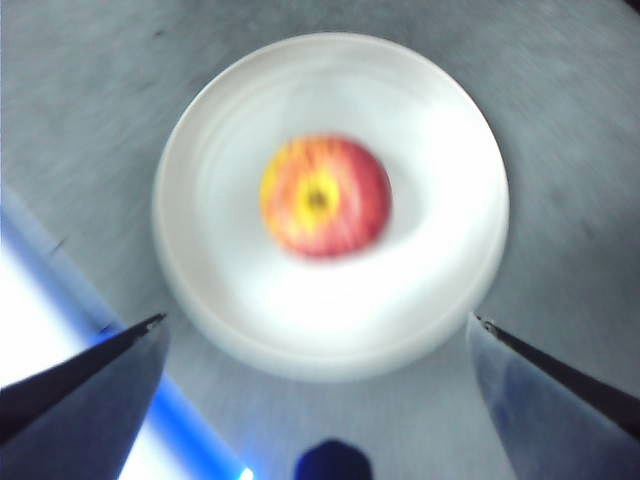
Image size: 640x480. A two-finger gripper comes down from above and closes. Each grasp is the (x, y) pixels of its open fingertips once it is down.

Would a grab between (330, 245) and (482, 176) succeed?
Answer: No

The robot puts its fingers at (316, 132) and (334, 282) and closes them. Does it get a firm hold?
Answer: Yes

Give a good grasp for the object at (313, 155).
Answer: [[256, 242], [401, 168]]

